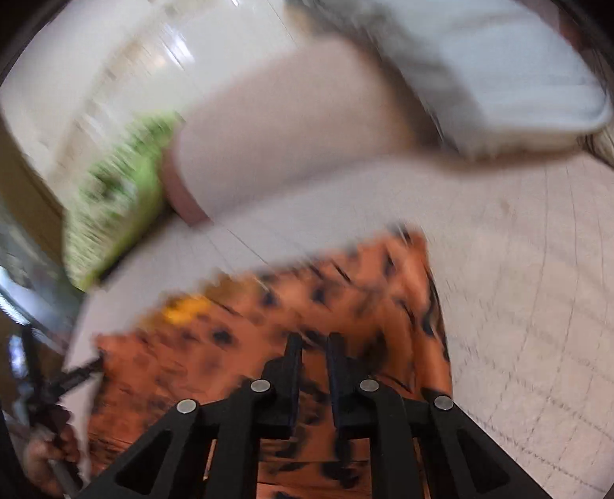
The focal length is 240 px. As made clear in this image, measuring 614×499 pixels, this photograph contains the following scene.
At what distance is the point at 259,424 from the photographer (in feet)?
0.192

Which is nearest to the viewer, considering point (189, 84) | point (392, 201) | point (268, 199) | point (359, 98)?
point (392, 201)

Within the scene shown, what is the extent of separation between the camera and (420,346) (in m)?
0.106

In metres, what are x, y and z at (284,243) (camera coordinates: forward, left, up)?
(0.267, 0.025, 0.007)

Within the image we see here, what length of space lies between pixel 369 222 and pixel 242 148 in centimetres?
23.2

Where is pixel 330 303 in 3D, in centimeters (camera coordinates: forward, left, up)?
(15.1, -1.5, -3.4)

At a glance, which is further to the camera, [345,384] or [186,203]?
[186,203]

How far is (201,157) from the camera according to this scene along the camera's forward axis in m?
0.361

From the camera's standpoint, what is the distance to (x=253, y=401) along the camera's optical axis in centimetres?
6.3

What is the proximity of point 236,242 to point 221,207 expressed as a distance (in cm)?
11.9

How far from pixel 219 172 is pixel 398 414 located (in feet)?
1.299

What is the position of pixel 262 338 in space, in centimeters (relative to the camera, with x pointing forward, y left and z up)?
(15.6, 3.0, -6.0)

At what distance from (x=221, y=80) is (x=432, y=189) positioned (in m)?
0.606

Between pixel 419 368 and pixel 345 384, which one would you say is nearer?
pixel 345 384

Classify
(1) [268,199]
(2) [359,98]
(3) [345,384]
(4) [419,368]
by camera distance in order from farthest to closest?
(1) [268,199]
(2) [359,98]
(4) [419,368]
(3) [345,384]

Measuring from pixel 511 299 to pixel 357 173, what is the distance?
24.1cm

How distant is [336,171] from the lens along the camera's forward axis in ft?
1.096

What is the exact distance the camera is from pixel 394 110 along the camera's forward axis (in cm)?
26.7

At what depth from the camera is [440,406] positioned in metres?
0.057

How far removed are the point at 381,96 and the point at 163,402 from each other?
16.26 inches

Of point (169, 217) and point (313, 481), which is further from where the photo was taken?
point (169, 217)

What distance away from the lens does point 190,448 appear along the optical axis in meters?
0.044

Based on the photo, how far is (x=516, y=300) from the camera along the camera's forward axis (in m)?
0.114
